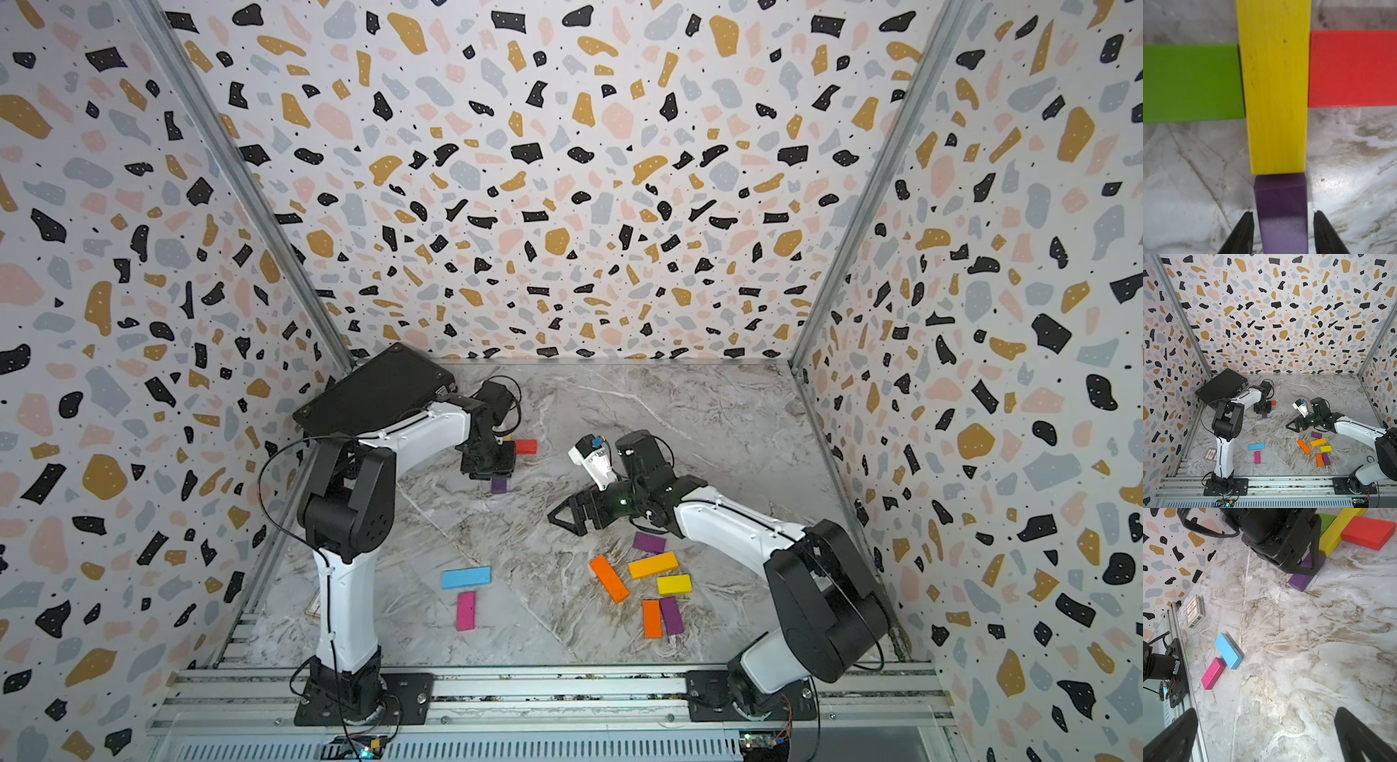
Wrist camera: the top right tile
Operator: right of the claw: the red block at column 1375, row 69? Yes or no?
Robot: Yes
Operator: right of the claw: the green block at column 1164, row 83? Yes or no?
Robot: No
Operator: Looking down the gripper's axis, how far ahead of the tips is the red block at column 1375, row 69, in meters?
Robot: 0.008 m
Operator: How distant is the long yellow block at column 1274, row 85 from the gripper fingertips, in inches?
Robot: 3.0 in
